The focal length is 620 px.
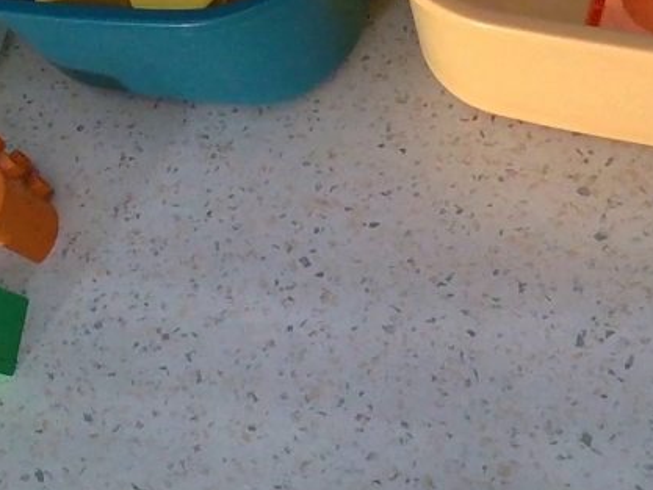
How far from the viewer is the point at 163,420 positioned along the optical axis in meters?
0.215

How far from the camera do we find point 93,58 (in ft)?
0.748

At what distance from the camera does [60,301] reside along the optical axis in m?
0.242

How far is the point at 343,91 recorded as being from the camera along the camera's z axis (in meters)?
0.248

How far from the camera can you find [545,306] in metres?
0.200

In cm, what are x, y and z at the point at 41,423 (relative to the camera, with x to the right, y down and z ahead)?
(-10.6, 6.6, 22.5)

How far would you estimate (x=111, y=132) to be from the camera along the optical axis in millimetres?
266

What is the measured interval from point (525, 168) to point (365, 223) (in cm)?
6.0

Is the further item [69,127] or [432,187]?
[69,127]

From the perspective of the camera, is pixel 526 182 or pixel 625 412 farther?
pixel 526 182

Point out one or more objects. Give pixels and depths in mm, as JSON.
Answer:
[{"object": "yellow-orange tray", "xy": [595, 83], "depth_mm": 177}]

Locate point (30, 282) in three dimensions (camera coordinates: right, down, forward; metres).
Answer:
(-0.119, 0.015, 0.249)

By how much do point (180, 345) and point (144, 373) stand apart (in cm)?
1.7

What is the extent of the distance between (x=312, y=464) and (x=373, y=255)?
75 millimetres

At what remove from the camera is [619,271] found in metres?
0.199

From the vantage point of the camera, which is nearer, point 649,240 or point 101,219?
point 649,240

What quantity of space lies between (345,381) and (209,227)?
8.1 cm

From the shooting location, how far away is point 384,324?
21.0 centimetres
